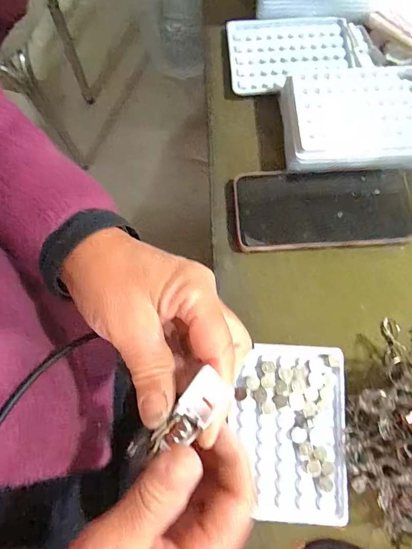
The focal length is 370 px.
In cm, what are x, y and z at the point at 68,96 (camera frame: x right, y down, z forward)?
(-45.4, -59.3, 121.1)

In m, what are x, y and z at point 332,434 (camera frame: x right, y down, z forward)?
(0.102, 0.129, 0.306)

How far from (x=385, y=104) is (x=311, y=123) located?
7.4 cm

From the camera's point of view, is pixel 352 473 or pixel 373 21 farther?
pixel 373 21

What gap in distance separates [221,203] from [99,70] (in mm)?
1159

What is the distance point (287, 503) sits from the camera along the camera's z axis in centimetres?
29.9

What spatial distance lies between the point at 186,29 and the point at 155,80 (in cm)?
17.9

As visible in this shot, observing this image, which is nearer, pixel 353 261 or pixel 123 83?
pixel 353 261

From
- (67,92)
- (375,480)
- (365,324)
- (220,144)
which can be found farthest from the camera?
(67,92)

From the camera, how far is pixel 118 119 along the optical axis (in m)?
1.235

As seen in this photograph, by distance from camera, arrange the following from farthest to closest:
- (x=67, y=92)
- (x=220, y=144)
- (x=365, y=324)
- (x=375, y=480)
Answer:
(x=67, y=92) → (x=220, y=144) → (x=365, y=324) → (x=375, y=480)

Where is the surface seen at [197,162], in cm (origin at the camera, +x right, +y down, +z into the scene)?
(-2.7, -35.5, 116.1)

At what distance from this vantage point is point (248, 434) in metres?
0.311

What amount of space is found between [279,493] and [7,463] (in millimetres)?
199

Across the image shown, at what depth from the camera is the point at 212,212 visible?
363 mm

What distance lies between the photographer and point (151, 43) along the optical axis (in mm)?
1163

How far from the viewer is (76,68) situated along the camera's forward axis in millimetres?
1164

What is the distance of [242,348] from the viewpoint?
0.239m

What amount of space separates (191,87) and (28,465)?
46.05 inches

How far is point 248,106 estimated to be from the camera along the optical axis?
0.385 m

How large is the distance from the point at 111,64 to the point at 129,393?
119.2cm

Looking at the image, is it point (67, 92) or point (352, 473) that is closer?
point (352, 473)

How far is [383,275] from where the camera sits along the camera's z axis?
34.6cm
